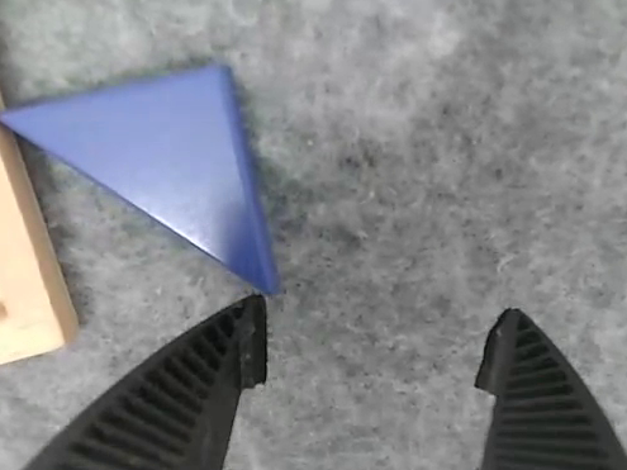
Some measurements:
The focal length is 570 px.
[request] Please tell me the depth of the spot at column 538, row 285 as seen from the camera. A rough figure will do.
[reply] approximately 14 centimeters
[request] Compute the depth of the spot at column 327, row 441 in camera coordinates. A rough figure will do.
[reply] approximately 14 centimeters
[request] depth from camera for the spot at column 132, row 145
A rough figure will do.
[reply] approximately 12 centimeters
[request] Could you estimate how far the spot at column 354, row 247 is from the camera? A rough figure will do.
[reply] approximately 13 centimeters
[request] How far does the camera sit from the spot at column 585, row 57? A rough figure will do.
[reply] approximately 13 centimeters
